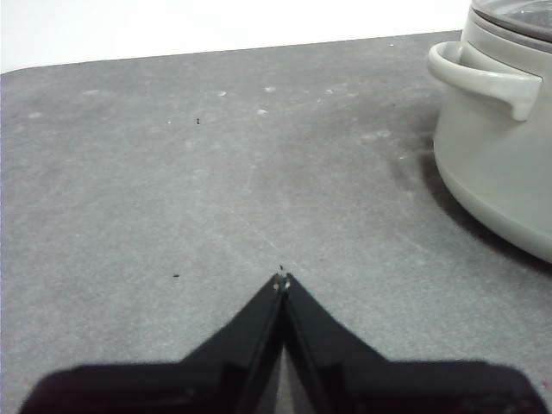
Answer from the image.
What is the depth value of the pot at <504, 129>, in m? 0.223
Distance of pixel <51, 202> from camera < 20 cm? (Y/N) N
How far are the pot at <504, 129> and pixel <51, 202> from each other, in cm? 34.8
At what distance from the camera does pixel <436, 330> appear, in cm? 22.3
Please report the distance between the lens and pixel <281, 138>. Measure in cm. 41.3
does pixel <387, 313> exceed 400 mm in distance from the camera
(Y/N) N
